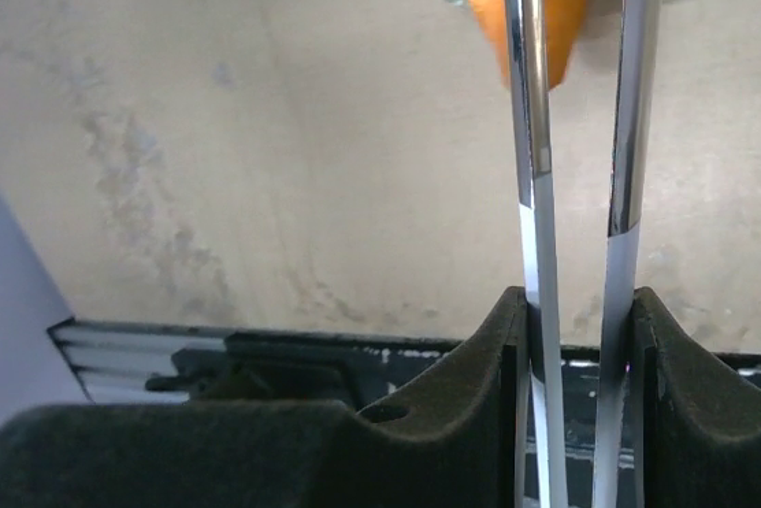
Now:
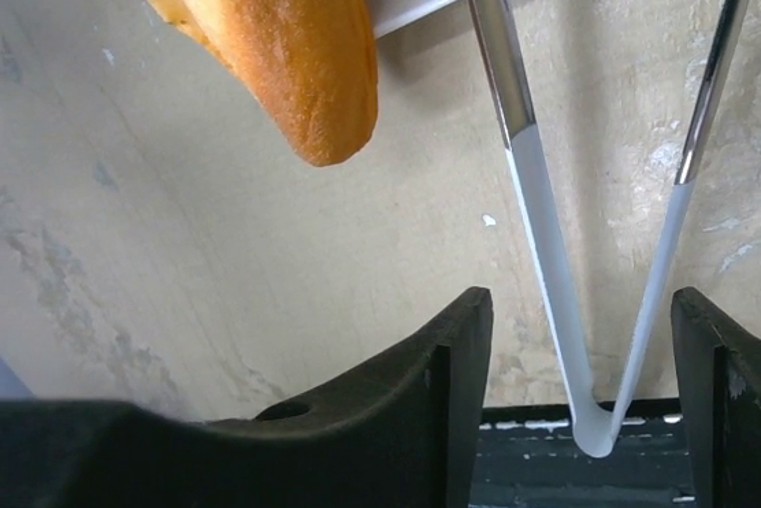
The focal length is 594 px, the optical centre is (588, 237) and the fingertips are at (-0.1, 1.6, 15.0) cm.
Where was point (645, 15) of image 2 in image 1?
out of view
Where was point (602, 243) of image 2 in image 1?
[726, 208]
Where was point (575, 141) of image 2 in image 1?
[730, 117]
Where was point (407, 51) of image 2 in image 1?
[592, 12]
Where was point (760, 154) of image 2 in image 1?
out of view
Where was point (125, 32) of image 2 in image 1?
out of view
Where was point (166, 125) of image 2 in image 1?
[313, 37]
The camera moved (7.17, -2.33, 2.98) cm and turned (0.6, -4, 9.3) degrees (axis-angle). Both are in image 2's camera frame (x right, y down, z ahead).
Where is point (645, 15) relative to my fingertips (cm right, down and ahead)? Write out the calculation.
Match in image 1: out of view, so can't triangulate
Depth ≈ 18.2 cm
Right of the camera = (x - centre x) · depth / focal length = (645 - 588) · 18.2 / 594 = 1.7 cm
Down from the camera = (y - centre y) · depth / focal length = (15 - 237) · 18.2 / 594 = -6.8 cm
Offset = (right, down, depth) - fingertips = (1.7, -6.8, 18.2) - (-0.1, 1.6, 15.0) = (1.8, -8.4, 3.2) cm
Between the fingers? no
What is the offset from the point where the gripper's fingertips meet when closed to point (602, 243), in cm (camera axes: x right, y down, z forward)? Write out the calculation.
Match in image 1: (726, 208)
Lens distortion: small
Without the rotation = (726, 208) rotated by (-0.6, 4, -9.3) degrees = (764, 188)
Disparity in x = 764 - 602 = 162 px
Pixels from centre = 764 - 588 = 176 px
Depth = (focal length · move right - pixels from centre · move ahead) / disparity = (594 · 7.17 - 176 · 2.98) / 162 = (4258.98 - 524.48) / 162 = 3734.5 / 162 = 23.1 cm
Right of the camera = (x - centre x) · depth / focal length = (602 - 588) · 23.1 / 594 = 0.5 cm
Down from the camera = (y - centre y) · depth / focal length = (243 - 237) · 23.1 / 594 = 0.2 cm
Offset = (right, down, depth) - fingertips = (0.5, 0.2, 23.1) - (-0.1, 1.6, 15.0) = (0.6, -1.4, 8.1) cm
Between the fingers? no
